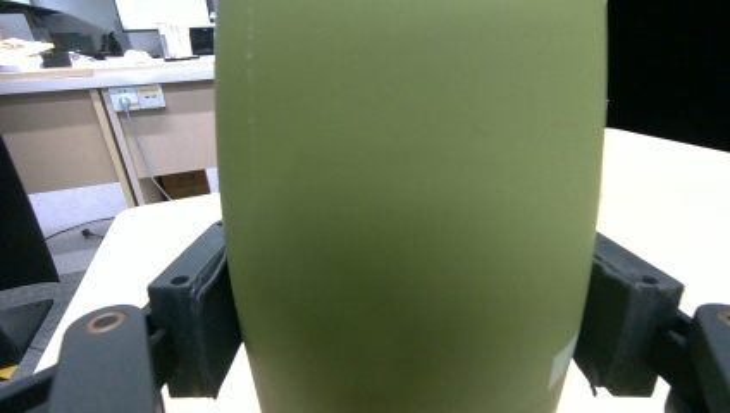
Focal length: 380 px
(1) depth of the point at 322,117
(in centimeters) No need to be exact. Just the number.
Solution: 5
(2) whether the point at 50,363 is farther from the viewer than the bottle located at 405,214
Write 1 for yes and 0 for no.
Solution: 1
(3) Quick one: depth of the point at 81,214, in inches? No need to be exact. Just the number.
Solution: 77
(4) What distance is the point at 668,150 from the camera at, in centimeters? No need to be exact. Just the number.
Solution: 57
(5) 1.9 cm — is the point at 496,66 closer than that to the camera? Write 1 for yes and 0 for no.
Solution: 0
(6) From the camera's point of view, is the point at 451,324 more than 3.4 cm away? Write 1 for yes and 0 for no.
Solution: 1
